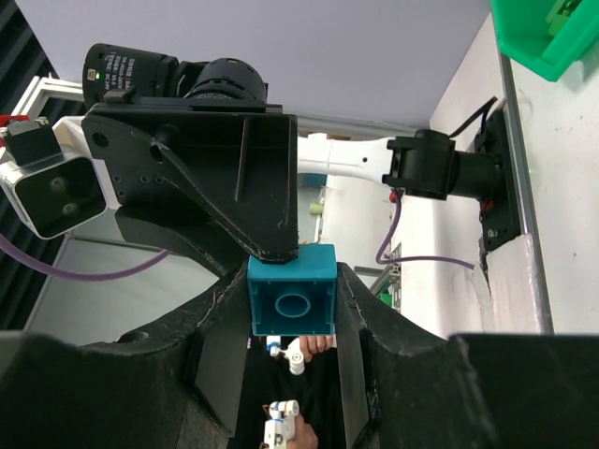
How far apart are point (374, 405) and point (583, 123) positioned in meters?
0.421

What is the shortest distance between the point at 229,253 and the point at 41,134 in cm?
12.1

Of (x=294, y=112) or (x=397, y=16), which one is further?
(x=294, y=112)

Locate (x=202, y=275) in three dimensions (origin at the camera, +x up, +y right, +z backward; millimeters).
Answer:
(-375, -735, -2596)

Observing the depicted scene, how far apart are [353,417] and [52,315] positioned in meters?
3.084

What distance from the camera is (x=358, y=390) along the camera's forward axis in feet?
0.248

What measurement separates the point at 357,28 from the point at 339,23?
0.115ft

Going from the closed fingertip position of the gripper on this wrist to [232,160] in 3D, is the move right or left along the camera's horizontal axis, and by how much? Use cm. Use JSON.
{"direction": "left", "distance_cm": 2.9}

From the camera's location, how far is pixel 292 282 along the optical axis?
0.440ft

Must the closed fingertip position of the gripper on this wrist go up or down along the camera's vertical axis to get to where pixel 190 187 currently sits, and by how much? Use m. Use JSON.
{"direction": "up", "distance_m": 0.033}

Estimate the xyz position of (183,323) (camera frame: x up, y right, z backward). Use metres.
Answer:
(-0.023, -0.028, -0.083)

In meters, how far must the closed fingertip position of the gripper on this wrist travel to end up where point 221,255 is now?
0.049

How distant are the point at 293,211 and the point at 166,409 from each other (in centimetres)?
9.3

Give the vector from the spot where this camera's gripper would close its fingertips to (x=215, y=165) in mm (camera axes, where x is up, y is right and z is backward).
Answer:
(45, -36, -18)

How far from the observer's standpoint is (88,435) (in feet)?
0.146

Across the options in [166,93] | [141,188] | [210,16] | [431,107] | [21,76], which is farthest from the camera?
[21,76]

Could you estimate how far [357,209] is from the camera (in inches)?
97.77

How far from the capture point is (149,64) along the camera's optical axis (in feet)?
0.812

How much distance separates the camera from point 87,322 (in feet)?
8.192

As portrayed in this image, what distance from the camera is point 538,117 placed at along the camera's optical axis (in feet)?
1.441

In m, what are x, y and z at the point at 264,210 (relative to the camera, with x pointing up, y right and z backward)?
(0.005, -0.017, -0.146)

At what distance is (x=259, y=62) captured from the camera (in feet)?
2.493

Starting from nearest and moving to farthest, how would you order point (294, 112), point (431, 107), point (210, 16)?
point (210, 16)
point (431, 107)
point (294, 112)

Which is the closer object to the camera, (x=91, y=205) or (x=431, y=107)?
(x=91, y=205)

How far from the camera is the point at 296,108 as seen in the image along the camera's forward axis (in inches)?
34.45

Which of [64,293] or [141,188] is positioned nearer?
[141,188]

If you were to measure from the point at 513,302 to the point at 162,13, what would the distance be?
75.7cm
